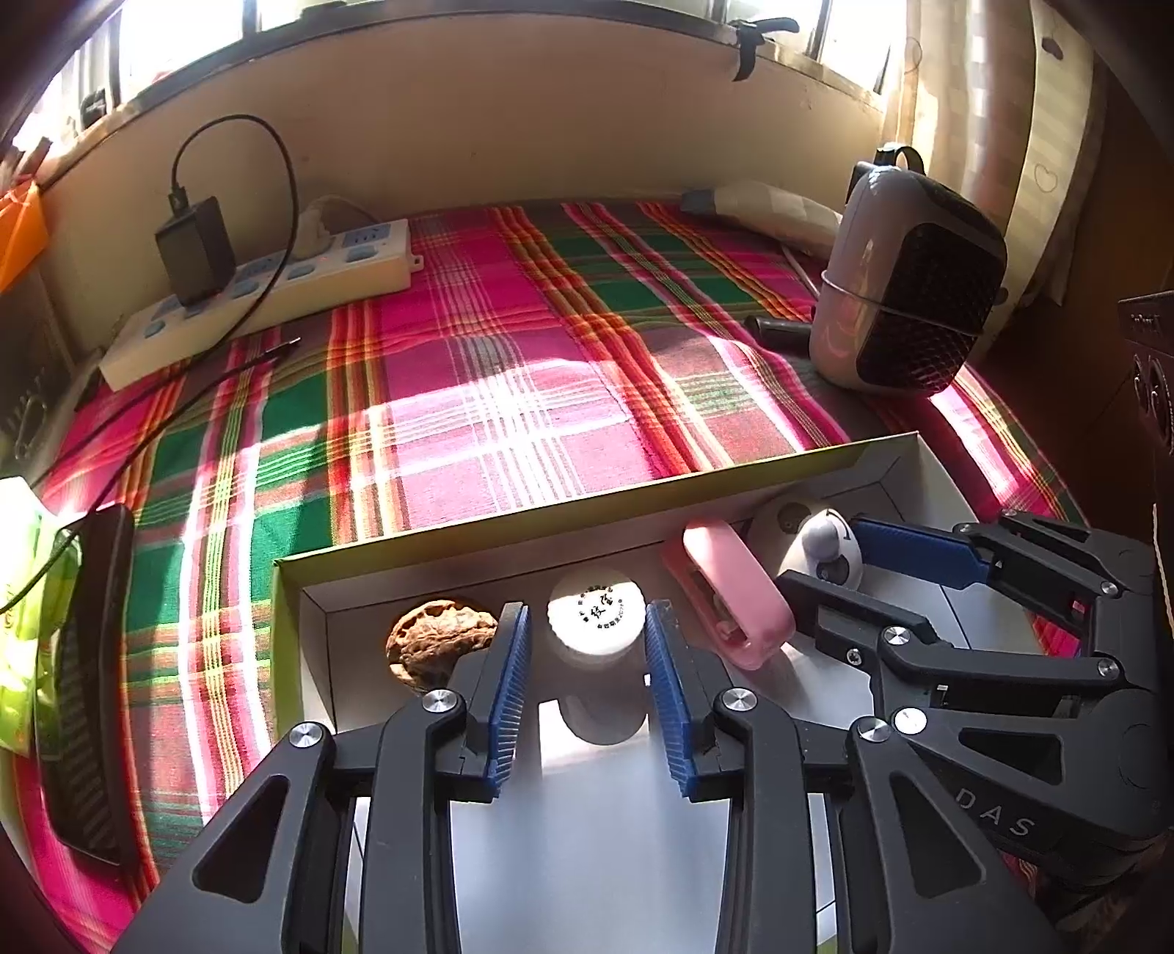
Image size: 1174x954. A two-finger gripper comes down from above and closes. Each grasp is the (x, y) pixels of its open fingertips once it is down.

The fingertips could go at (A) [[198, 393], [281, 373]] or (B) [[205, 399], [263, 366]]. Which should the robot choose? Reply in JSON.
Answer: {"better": "A", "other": "slips"}

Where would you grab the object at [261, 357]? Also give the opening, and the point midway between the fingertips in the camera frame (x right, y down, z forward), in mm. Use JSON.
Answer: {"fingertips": [[232, 360], [263, 385]], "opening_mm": 48, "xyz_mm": [-186, -69, 189]}

